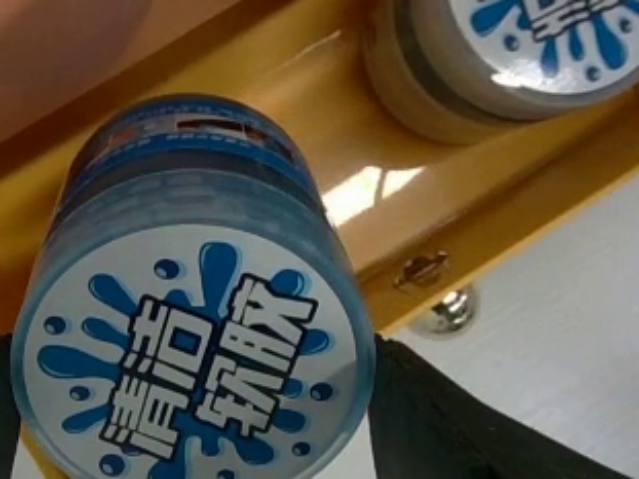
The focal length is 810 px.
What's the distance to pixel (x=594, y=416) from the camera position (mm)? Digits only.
388
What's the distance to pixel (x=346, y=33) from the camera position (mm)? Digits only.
264
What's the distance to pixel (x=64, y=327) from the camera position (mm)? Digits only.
130
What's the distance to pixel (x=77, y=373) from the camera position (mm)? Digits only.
134
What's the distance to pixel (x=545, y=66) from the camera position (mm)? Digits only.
201
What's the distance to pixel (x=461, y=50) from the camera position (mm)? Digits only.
199
